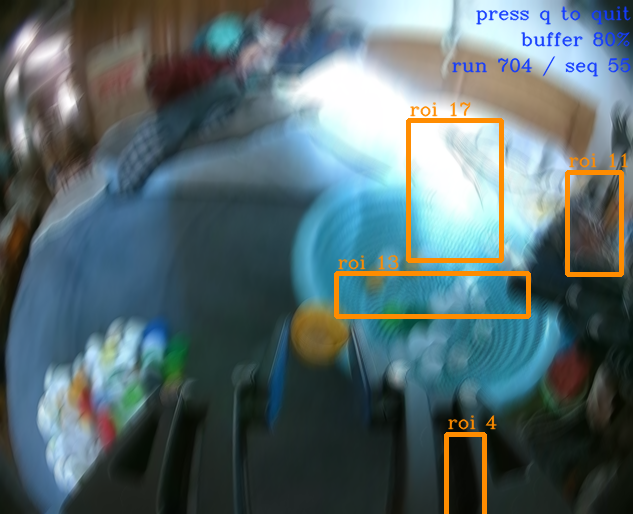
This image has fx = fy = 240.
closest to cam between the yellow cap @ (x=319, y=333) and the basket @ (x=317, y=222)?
The yellow cap, by the look of it.

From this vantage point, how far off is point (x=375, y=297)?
I'd estimate 34.1 cm.

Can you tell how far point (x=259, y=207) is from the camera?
The depth is 48.7 cm.

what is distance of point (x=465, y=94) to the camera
About 80.7 cm.

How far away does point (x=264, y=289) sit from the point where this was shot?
It's about 34.1 cm away.

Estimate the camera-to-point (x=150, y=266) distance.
Roughly 36.3 cm from the viewpoint.

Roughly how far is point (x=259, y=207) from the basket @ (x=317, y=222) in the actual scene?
Around 24.2 cm, point to point.

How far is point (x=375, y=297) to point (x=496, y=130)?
The distance is about 83.9 cm.

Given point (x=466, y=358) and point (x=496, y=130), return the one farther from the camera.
Point (x=496, y=130).

